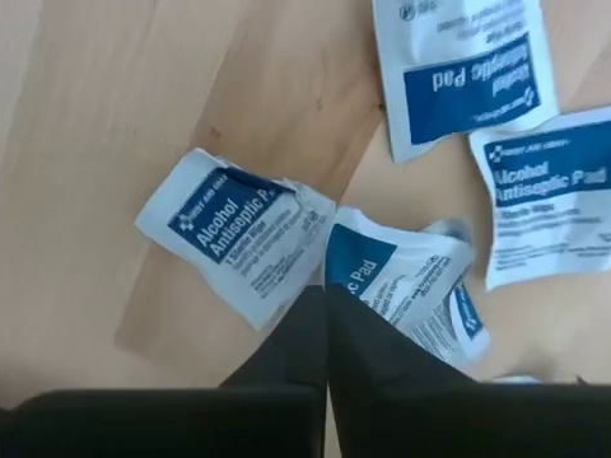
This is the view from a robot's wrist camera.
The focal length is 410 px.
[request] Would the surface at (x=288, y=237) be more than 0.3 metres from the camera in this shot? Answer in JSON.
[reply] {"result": false}
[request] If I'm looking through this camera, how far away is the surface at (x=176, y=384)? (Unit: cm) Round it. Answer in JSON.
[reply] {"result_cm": 14}
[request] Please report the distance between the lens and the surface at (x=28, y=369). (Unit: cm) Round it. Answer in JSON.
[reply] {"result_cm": 13}
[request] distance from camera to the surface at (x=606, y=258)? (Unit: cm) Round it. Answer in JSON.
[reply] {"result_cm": 13}
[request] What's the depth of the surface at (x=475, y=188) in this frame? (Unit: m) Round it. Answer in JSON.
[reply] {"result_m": 0.13}
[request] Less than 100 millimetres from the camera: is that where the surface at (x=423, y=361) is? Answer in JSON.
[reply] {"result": true}
